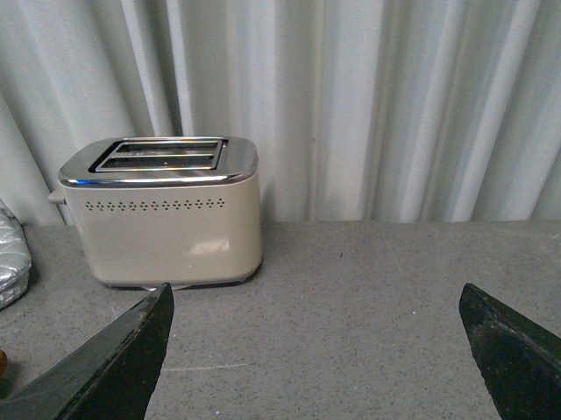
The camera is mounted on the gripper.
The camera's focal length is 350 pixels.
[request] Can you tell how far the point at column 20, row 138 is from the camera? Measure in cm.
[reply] 58.5cm.
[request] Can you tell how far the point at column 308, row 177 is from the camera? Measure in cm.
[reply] 68.7cm.
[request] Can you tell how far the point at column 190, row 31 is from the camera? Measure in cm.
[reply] 53.1cm.
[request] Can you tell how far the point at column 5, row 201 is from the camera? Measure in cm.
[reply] 62.5cm.
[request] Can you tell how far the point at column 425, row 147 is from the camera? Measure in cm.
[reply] 60.6cm.
